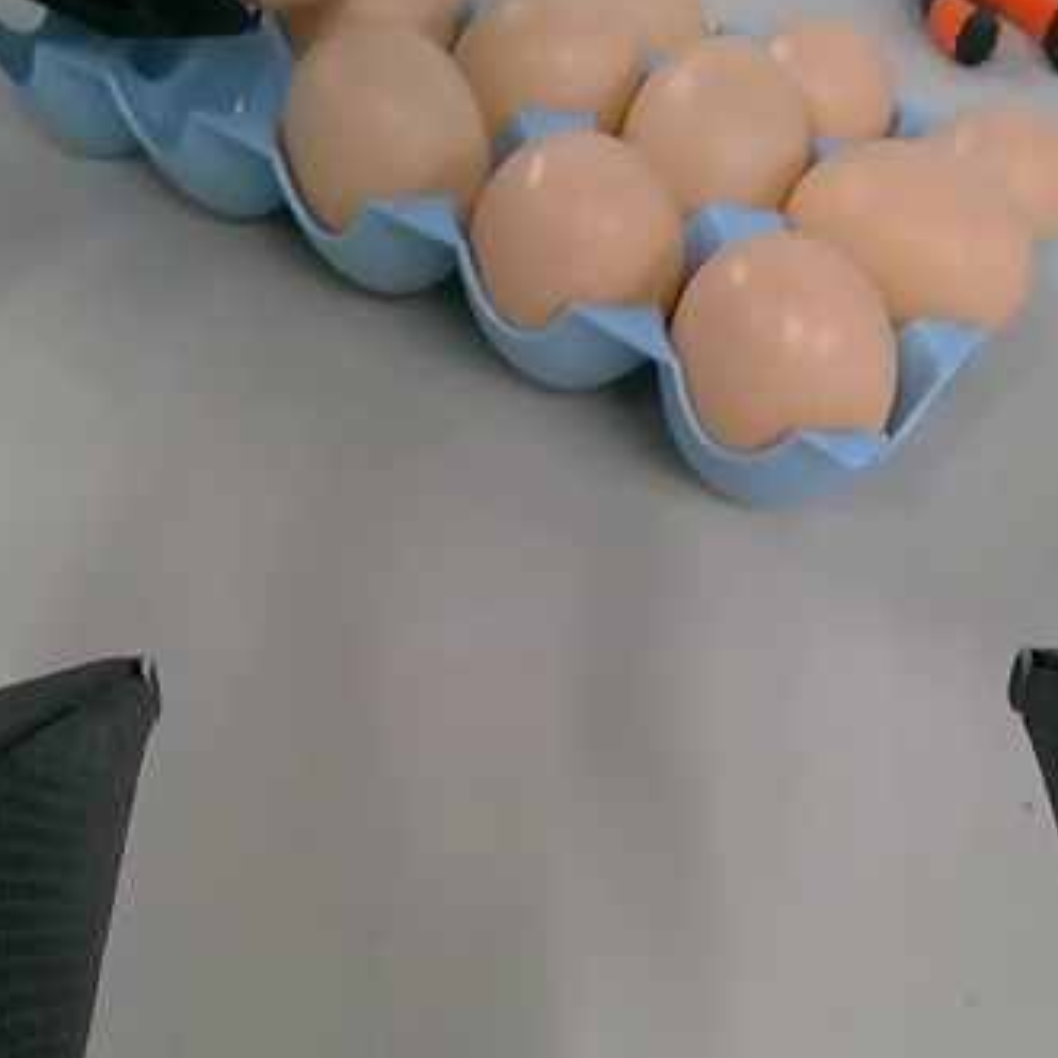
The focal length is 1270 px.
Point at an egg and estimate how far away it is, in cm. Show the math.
Position in the image: (580, 228)
Edges: (470, 243), (676, 211)
Size in pixels = √((676 - 470)² + (243 - 211)²) = 208 px
Actual size ≈ 4.0 cm
Distance = focal length × actual size / size in pixels = 1270 × 4.0 / 208 = 24.4 cm
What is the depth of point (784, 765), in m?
0.207
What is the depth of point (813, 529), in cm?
25.2
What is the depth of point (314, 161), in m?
0.252
